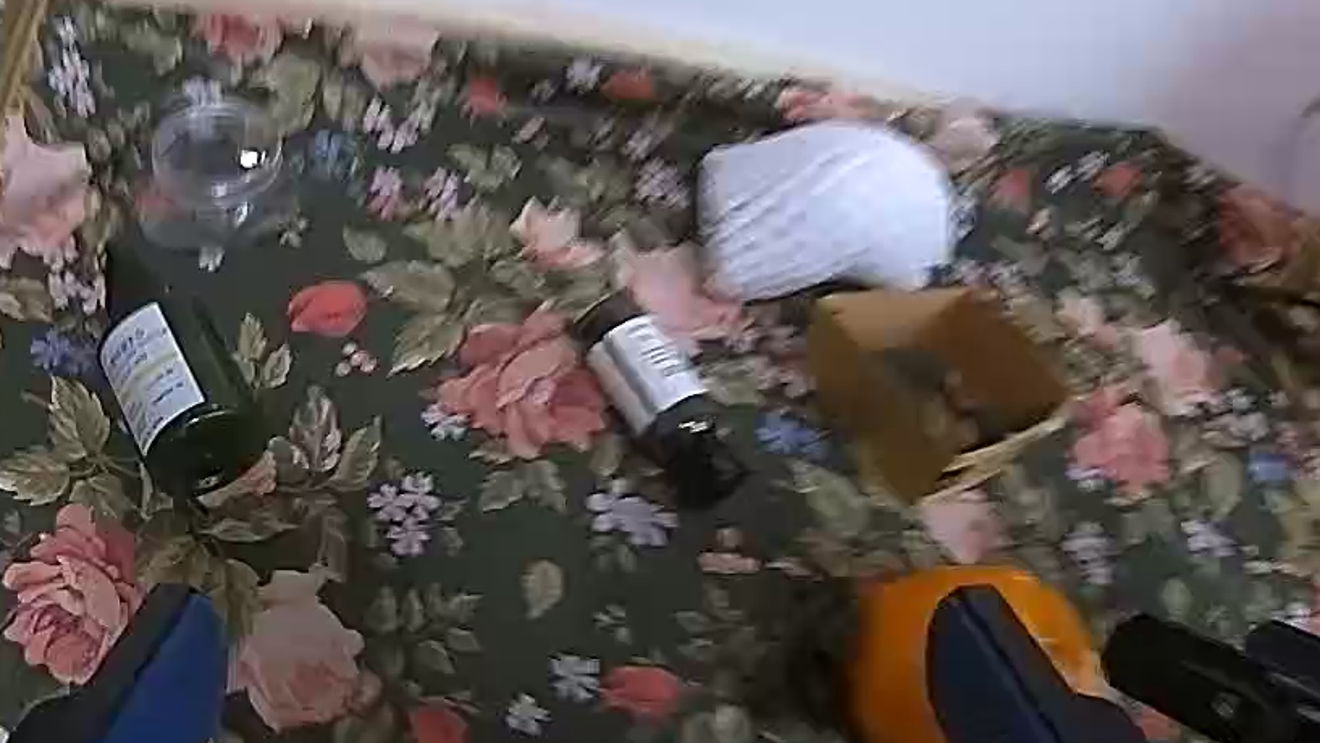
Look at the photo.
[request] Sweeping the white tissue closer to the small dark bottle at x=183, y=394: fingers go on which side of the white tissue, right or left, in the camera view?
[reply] right
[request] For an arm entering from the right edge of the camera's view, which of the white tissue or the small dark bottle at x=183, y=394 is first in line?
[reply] the white tissue
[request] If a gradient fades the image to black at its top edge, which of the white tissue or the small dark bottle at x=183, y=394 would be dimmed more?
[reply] the white tissue
